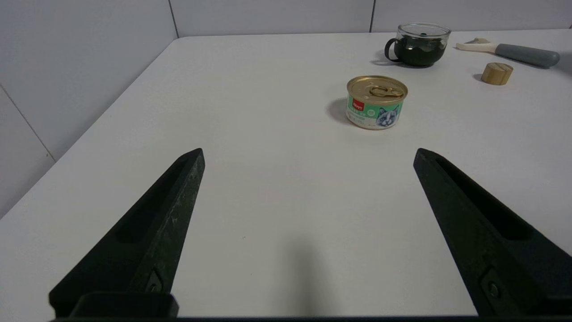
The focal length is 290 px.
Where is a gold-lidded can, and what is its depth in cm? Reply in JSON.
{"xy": [376, 92], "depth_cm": 32.4}
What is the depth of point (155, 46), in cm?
52.3
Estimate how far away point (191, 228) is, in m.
0.234
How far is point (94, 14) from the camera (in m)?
0.370
